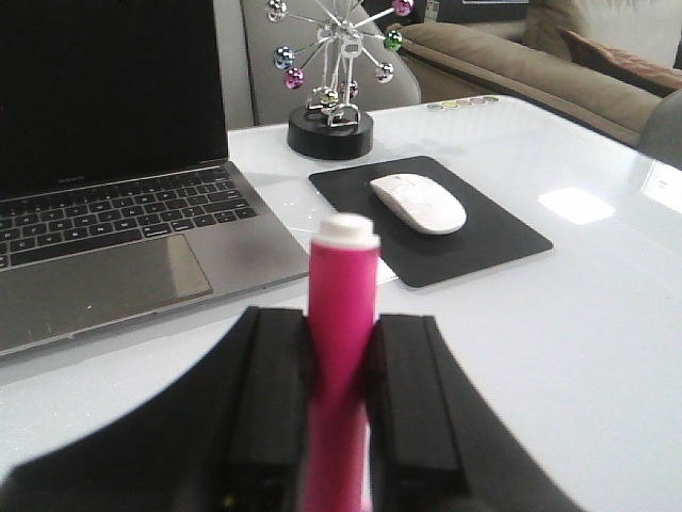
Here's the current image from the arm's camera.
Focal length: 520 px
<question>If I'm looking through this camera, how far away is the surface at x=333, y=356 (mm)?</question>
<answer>The surface at x=333, y=356 sits about 107 millimeters away.</answer>
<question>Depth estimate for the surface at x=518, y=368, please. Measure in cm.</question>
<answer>Roughly 36.0 centimeters from the viewpoint.</answer>
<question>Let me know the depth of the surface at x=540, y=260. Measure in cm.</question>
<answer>47.0 centimeters.</answer>
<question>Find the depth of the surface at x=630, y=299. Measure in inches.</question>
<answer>The camera is 17.1 inches from the surface at x=630, y=299.</answer>
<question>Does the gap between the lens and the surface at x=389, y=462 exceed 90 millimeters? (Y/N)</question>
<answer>N.</answer>
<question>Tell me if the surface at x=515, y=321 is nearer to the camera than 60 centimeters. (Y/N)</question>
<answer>Y.</answer>
